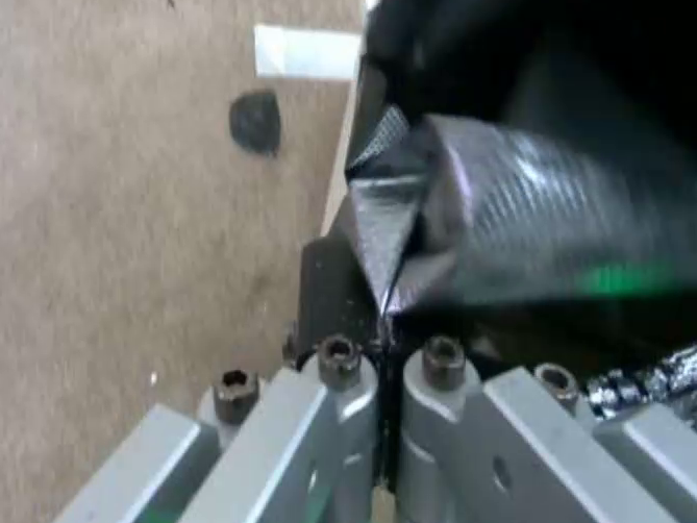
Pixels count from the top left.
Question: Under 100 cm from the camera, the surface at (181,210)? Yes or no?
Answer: yes

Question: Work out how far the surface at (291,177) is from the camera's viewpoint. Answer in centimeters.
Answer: I'd say 46 cm.

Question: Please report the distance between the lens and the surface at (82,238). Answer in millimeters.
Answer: Estimated at 391 mm.

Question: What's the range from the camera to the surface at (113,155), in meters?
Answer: It's about 0.42 m away.

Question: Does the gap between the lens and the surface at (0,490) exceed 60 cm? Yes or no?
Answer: no

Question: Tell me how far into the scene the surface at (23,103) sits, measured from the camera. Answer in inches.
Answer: Its depth is about 16 in.

